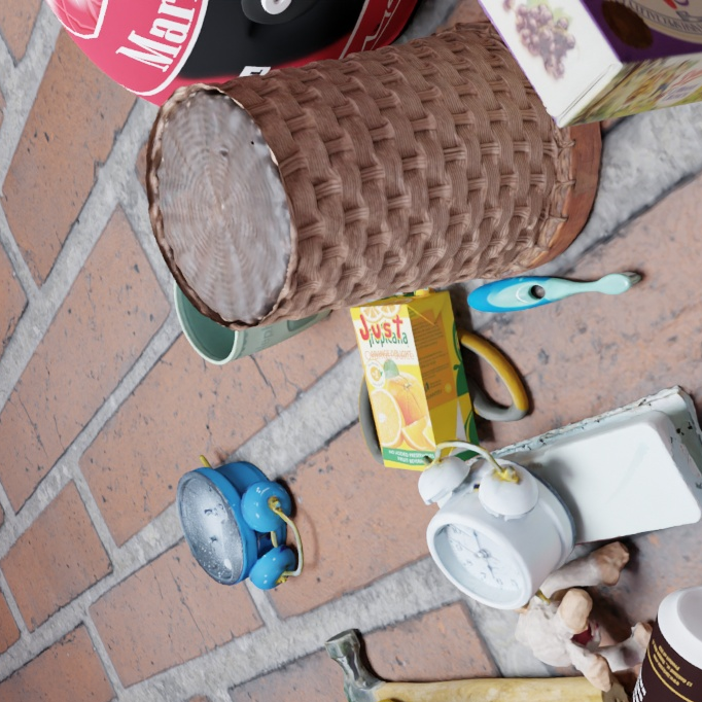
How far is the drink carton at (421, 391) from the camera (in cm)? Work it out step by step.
Opposite edges: (389, 298), (419, 470)
True span parallel to the image plane ~ 11.9 cm
Span in the image = sqrt((419 - 389)**2 + (470 - 298)**2) = 175 px
Focal length ~ 940 px
Distance from the camera = focal length * true span / span in the image = 940 * 11.9 / 175 = 63.9 cm
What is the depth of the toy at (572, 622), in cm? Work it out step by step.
Opposite edges: (515, 635), (629, 557)
True span parallel to the image plane ~ 9.1 cm
Span in the image = sqrt((629 - 515)**2 + (635 - 557)**2) = 138 px
Distance from the camera = focal length * true span / span in the image = 940 * 9.1 / 138 = 62.0 cm
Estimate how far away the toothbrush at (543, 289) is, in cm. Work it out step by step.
Opposite edges: (467, 301), (641, 276)
True span parallel to the image plane ~ 10.8 cm
Span in the image = sqrt((641 - 467)**2 + (301 - 276)**2) = 176 px
Distance from the camera = focal length * true span / span in the image = 940 * 10.8 / 176 = 57.7 cm
